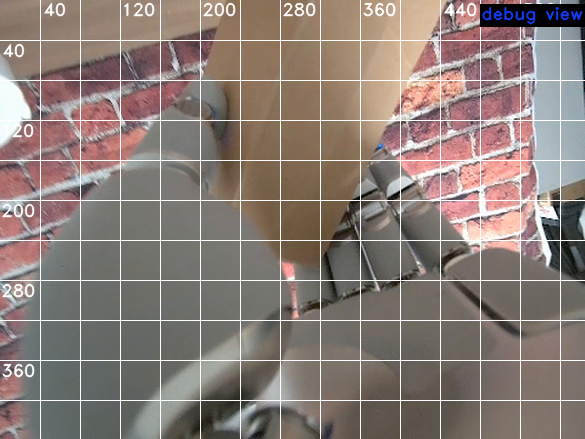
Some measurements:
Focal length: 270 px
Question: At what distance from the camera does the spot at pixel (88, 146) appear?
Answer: 63.9 cm

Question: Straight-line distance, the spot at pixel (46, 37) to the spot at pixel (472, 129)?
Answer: 84.8 cm

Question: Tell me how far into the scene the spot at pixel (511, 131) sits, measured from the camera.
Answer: 60.7 cm

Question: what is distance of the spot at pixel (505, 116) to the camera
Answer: 60.3 cm

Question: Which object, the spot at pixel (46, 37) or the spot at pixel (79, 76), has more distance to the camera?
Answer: the spot at pixel (79, 76)

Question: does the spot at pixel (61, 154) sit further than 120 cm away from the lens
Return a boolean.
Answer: false

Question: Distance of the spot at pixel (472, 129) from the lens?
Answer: 61.6 cm

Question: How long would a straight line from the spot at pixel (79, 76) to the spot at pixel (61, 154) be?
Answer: 15.7 cm

